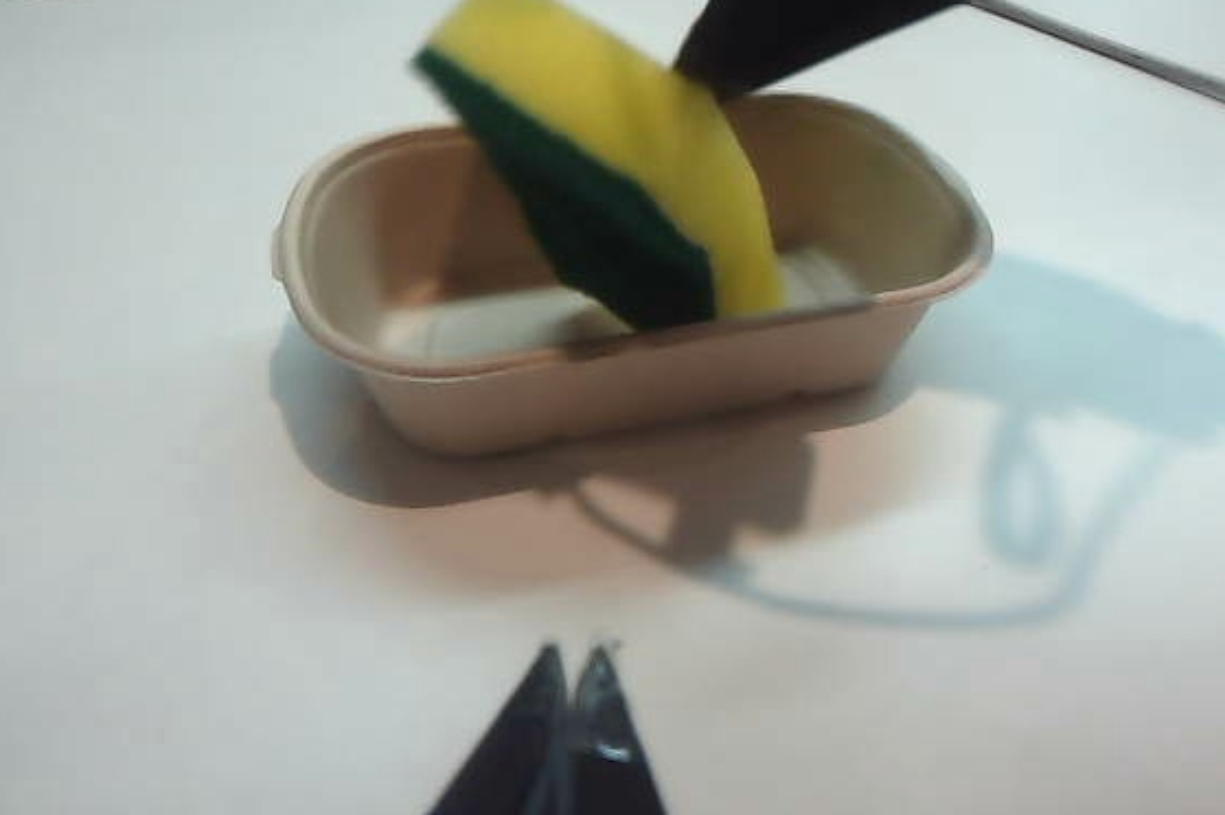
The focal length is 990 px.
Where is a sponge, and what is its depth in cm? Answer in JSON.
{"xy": [614, 147], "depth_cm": 20.5}
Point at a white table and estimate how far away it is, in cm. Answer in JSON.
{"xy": [154, 597], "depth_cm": 22.8}
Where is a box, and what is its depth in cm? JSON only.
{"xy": [614, 388], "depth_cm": 24.5}
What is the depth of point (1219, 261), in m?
0.350
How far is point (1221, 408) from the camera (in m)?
0.293
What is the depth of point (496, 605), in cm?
23.0
